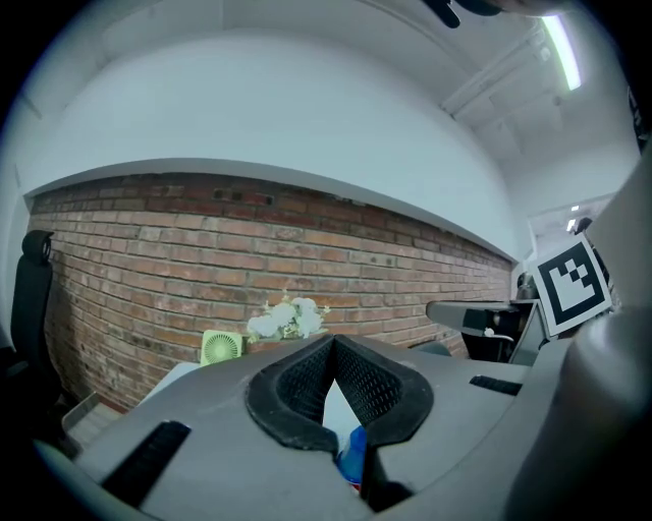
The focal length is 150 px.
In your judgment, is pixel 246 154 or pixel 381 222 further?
pixel 381 222

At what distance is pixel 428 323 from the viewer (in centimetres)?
72.7

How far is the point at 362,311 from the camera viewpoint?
60.5 cm

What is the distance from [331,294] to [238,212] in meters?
0.455

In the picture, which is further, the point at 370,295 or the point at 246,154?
the point at 370,295

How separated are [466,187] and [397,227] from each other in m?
0.657

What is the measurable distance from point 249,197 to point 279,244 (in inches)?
8.34

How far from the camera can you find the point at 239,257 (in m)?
0.481

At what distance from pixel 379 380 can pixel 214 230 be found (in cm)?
60.5

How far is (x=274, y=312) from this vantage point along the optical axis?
0.354 meters

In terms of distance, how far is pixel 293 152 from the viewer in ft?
1.386

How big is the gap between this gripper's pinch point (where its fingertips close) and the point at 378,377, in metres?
0.049

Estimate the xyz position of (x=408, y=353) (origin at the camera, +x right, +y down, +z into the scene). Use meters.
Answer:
(0.045, 0.054, 0.076)

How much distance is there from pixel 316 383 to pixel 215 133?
0.660 metres

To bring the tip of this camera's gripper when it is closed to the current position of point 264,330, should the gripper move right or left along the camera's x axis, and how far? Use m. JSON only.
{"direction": "left", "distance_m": 0.153}

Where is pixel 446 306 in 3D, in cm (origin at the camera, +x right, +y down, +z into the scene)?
(11.8, 4.8, 13.2)

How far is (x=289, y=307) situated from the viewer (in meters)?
0.373

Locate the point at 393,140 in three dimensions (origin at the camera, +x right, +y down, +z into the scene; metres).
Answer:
(0.288, -0.545, 0.573)

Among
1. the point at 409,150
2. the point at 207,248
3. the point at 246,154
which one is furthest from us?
the point at 409,150

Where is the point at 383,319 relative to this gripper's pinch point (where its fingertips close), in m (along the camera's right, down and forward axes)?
(0.225, 0.207, 0.526)

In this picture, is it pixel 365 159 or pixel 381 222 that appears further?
pixel 381 222

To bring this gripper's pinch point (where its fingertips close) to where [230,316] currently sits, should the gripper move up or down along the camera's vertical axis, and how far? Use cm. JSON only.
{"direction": "down", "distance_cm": 13.9}

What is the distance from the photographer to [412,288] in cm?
70.3

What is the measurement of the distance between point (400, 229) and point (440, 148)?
0.657 metres

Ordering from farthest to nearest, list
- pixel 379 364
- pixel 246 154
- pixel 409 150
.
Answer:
pixel 409 150 → pixel 246 154 → pixel 379 364

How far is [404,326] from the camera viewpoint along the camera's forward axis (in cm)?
67.1

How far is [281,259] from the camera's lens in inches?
20.72
